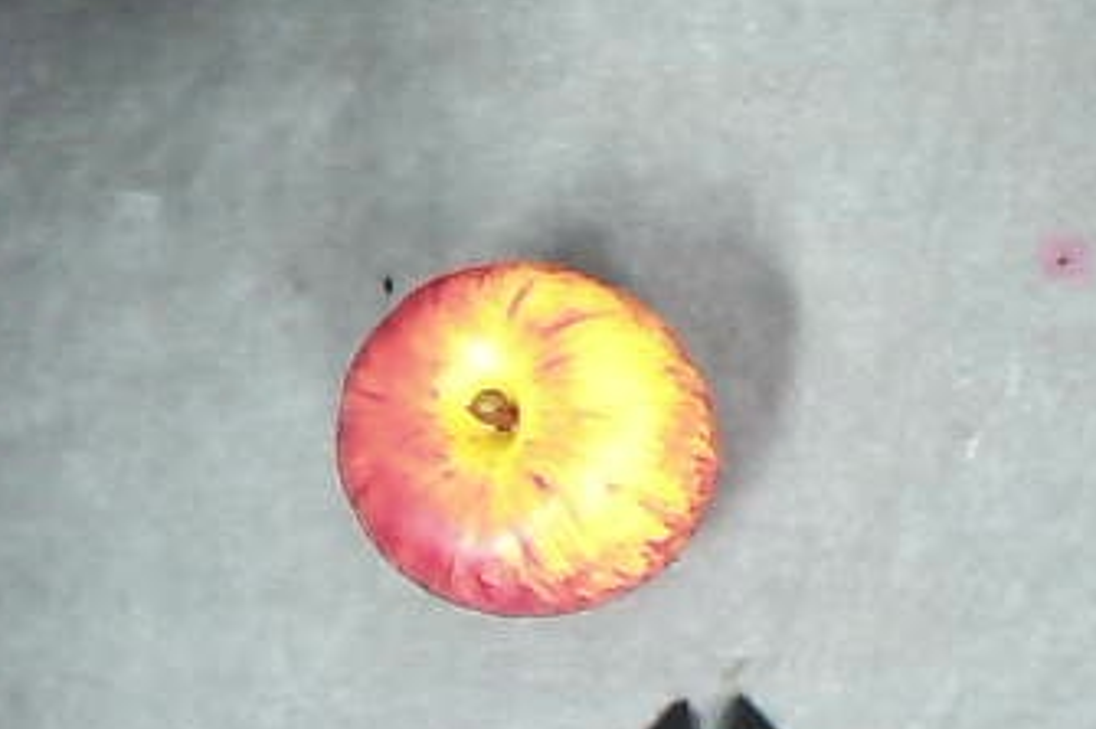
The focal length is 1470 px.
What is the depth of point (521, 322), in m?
0.286
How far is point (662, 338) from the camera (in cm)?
29.8
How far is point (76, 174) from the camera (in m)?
0.386
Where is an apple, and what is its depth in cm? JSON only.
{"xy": [528, 433], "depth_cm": 28.6}
